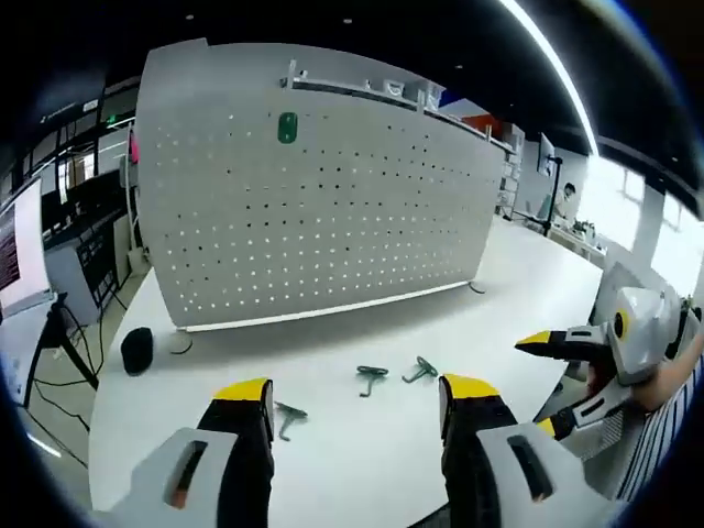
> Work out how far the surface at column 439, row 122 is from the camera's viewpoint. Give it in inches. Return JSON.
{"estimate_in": 13.2}
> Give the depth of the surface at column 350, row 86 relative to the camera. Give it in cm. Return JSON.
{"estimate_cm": 182.5}
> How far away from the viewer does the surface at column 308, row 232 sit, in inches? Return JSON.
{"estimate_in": 13.6}
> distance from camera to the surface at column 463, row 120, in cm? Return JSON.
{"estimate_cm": 308.6}
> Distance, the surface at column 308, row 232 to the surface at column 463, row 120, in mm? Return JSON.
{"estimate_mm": 4232}
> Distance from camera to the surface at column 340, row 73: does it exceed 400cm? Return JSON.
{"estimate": false}
